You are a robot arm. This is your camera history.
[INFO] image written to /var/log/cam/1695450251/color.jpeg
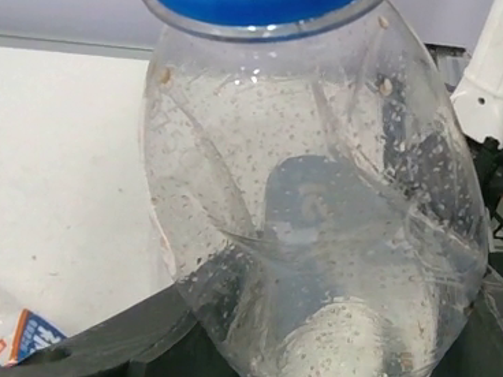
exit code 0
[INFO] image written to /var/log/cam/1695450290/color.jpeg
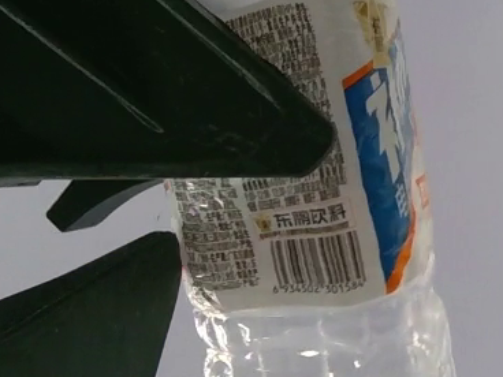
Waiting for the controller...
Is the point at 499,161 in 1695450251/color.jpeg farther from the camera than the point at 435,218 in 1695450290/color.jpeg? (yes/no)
no
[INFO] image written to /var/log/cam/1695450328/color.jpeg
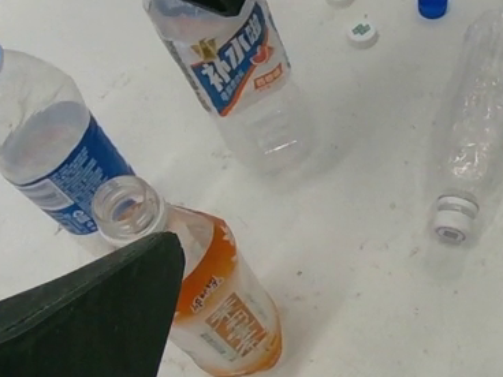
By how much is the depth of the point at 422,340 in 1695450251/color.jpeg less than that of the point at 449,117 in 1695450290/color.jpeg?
749mm
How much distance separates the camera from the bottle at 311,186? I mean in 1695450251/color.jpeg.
approx. 77mm
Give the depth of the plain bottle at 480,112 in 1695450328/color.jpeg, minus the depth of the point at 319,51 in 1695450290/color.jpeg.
378mm
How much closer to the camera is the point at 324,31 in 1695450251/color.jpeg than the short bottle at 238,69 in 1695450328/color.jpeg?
303mm
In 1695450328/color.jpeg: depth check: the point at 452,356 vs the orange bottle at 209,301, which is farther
the point at 452,356
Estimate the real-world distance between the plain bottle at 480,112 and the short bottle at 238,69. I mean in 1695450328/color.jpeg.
approx. 246mm
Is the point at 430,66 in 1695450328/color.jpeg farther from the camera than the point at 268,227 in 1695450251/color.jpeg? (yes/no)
yes
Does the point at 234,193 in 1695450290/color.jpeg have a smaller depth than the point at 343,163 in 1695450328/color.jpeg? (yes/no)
yes
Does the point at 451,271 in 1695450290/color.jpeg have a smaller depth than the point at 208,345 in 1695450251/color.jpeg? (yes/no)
no
